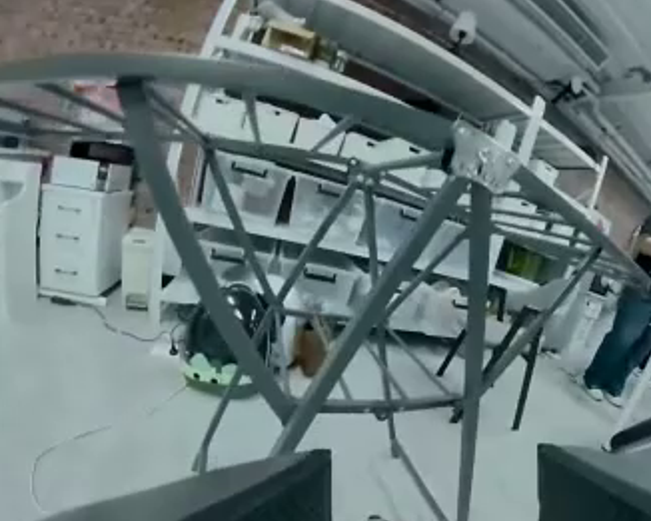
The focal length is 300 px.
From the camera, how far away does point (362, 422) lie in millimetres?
1110

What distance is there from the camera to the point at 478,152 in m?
0.280

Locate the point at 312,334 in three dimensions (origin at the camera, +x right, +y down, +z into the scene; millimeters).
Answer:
(-66, 322, 1349)

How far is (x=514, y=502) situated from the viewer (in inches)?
26.46

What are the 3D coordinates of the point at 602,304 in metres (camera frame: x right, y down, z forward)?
(3.021, 0.416, 2.384)

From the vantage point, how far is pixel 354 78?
2.090m

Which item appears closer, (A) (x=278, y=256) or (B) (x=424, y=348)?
(A) (x=278, y=256)

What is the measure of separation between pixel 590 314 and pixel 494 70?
2744 millimetres

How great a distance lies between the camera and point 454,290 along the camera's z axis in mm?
1813

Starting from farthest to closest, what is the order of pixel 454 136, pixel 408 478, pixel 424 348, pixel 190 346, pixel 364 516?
pixel 424 348
pixel 190 346
pixel 408 478
pixel 364 516
pixel 454 136

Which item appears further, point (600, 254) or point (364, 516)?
point (364, 516)

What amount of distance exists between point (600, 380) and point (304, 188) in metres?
2.407

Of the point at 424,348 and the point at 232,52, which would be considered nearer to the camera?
the point at 232,52

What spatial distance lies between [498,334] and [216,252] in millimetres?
1399

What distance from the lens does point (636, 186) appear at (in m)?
2.793

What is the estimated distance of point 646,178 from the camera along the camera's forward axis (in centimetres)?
243.8

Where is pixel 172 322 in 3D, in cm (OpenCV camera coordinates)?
(-85.9, 31.5, 170.4)

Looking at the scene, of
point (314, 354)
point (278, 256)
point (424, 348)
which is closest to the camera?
point (314, 354)

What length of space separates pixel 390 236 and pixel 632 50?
2.611m

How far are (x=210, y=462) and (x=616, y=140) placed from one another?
4168 mm

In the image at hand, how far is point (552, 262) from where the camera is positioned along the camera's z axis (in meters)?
2.230

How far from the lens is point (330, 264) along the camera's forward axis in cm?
166.6

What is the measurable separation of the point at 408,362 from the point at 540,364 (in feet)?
4.271
